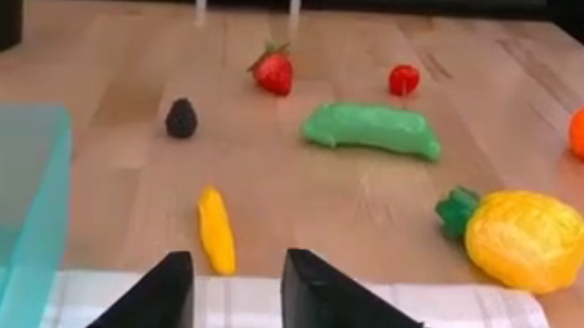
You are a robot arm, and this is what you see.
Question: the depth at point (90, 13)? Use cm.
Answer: 63.4 centimeters.

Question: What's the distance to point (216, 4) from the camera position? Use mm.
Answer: 699 millimeters or so.

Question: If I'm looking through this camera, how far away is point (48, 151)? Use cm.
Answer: 29.1 centimeters from the camera.

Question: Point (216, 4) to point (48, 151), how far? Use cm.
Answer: I'd say 44.8 centimeters.

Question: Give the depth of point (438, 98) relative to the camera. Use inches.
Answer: Estimated at 21.0 inches.

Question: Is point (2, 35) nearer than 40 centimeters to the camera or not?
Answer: No.

